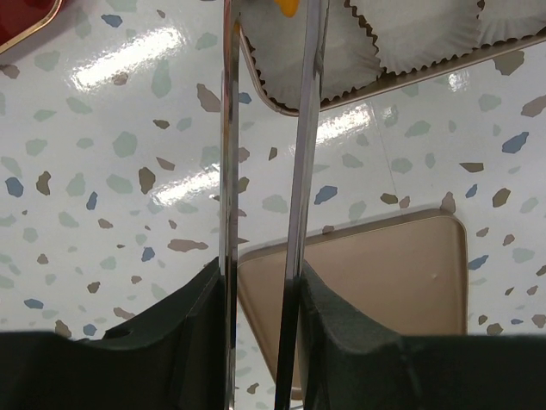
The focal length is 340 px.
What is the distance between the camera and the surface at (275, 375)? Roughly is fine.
Around 34 cm.
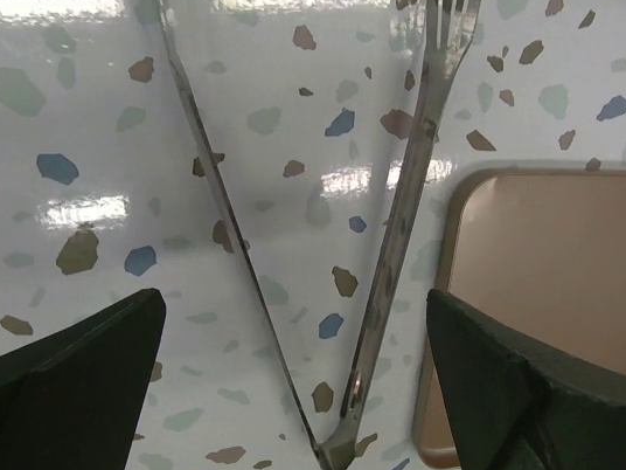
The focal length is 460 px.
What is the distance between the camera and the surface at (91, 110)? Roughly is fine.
Around 18 cm.
